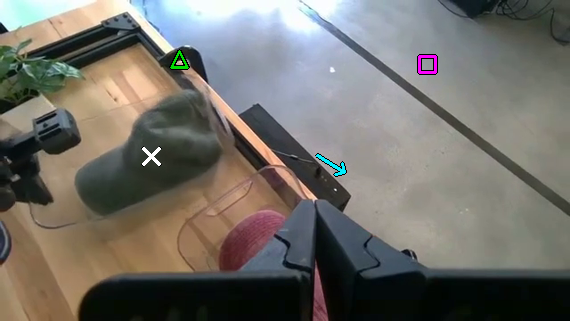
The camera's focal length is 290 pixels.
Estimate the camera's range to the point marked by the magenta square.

About 190 centimeters.

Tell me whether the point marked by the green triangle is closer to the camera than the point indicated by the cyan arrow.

Yes.

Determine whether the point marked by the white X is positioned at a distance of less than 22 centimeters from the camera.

No.

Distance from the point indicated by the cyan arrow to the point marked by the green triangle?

About 106 centimeters.

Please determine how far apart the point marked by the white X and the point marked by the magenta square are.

About 198 centimeters.

